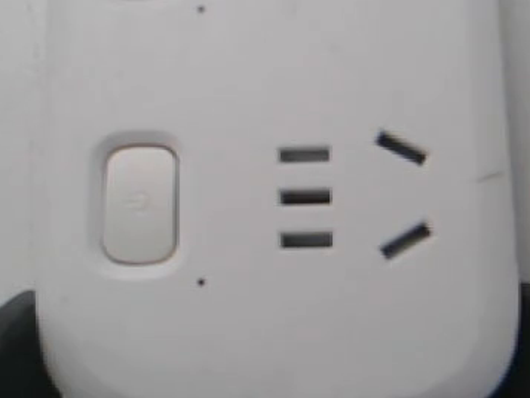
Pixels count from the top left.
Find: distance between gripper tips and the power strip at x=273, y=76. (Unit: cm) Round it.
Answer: around 5 centimetres
